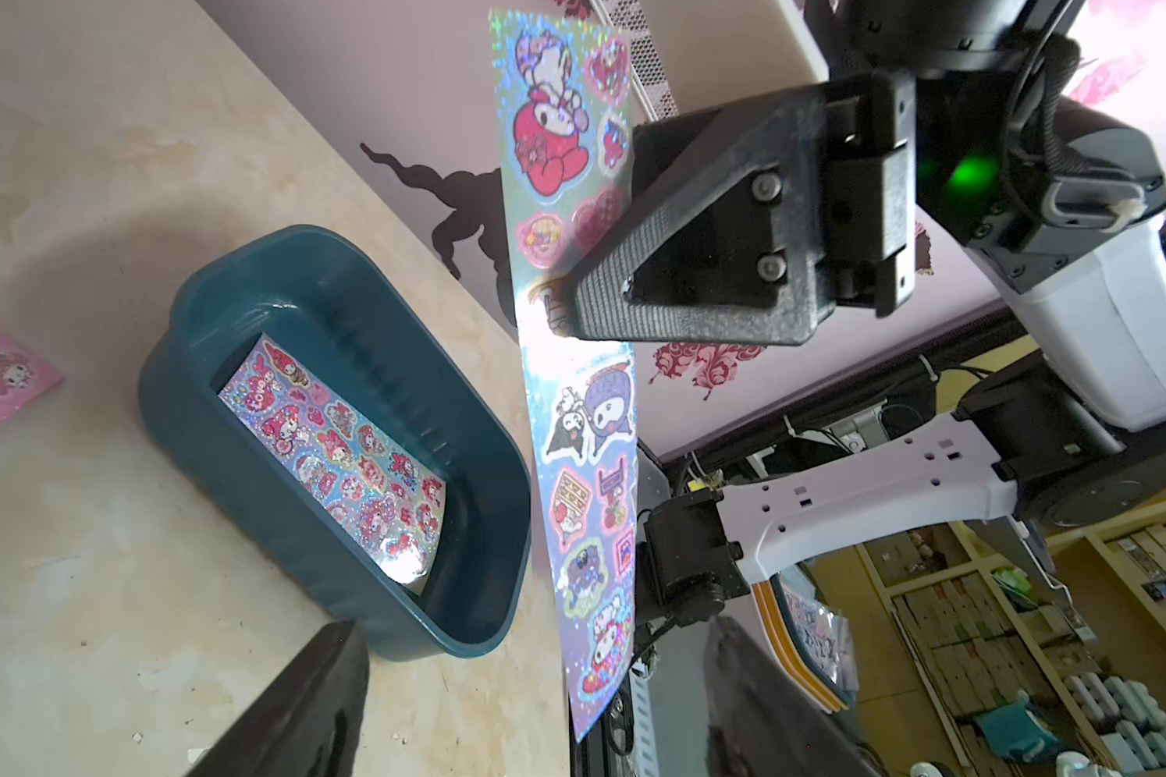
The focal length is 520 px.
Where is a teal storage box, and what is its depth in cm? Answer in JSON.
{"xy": [302, 290], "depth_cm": 35.3}
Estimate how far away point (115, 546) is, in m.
0.225
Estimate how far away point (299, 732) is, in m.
0.072
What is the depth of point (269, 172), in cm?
41.9
